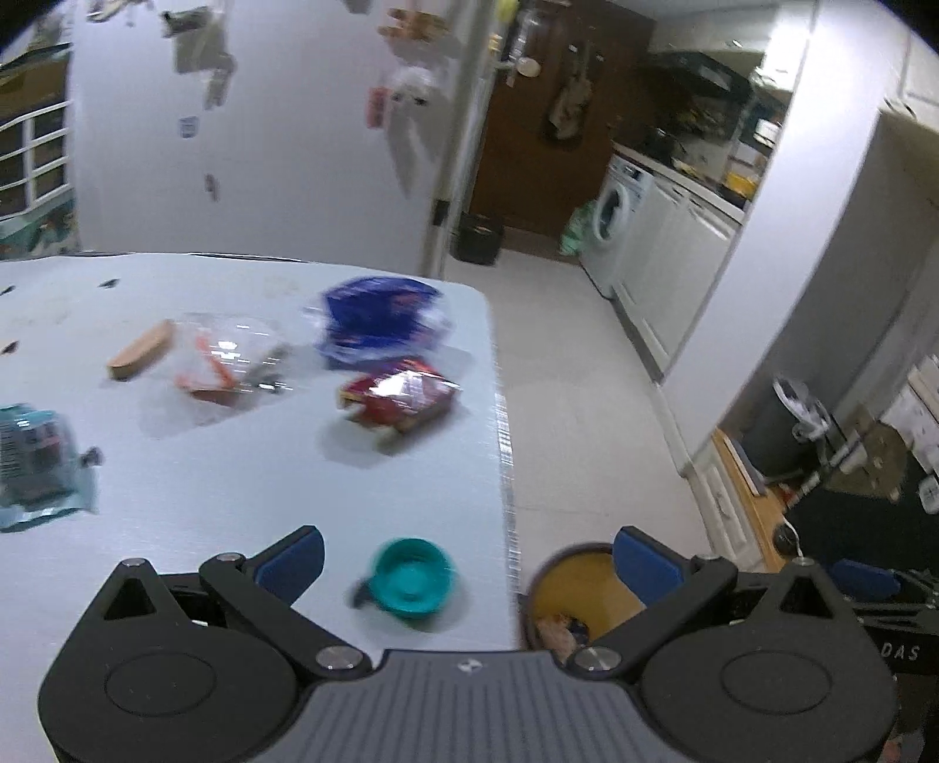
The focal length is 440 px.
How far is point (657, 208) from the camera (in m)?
1.86
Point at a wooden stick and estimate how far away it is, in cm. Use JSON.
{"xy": [141, 350], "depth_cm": 33.0}
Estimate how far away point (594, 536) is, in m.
1.24
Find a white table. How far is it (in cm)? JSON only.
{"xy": [177, 498], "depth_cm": 25.8}
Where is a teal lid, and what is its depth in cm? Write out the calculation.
Location: (411, 578)
Endpoints: (374, 560), (449, 597)
Size in the image = sqrt((449 - 374)**2 + (597 - 560)**2) = 84 px
Real size ~ 4.9 cm
Depth = focal length * real size / size in the image = 440 * 4.9 / 84 = 25.7 cm
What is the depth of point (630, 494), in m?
1.39
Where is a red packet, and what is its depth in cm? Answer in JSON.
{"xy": [398, 393], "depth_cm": 33.7}
